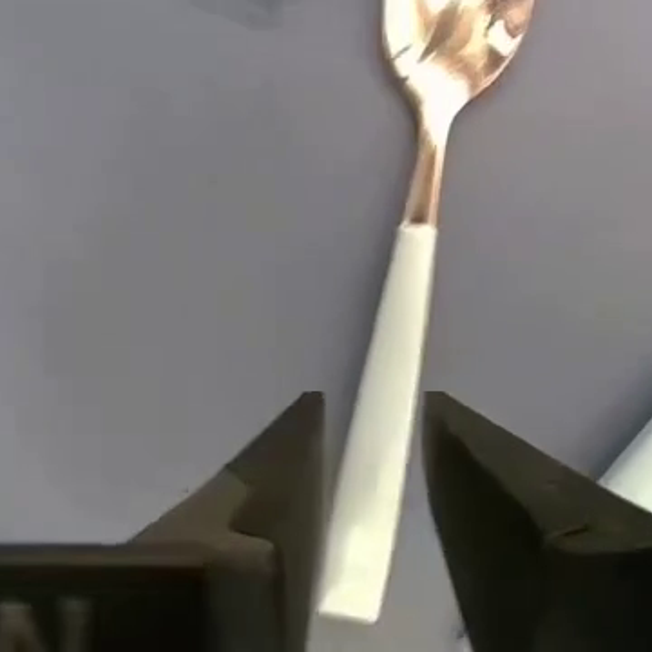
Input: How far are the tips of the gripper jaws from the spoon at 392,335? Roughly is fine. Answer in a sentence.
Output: The distance from the fingertips to the spoon at 392,335 is 0.03m.
